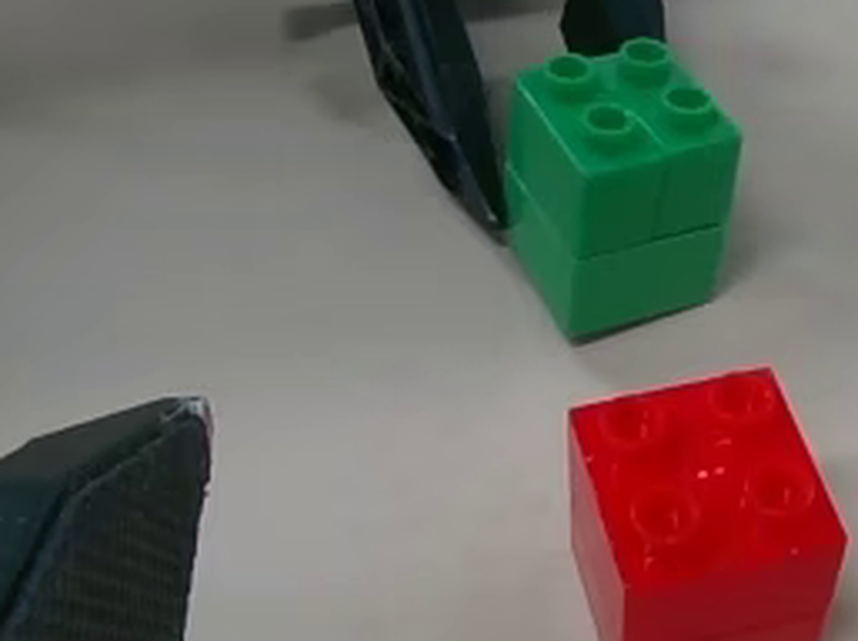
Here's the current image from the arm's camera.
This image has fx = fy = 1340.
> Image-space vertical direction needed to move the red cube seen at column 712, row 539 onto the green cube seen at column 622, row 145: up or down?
Up.
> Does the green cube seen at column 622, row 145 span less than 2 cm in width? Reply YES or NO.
NO.
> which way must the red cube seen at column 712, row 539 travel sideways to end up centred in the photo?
Left.
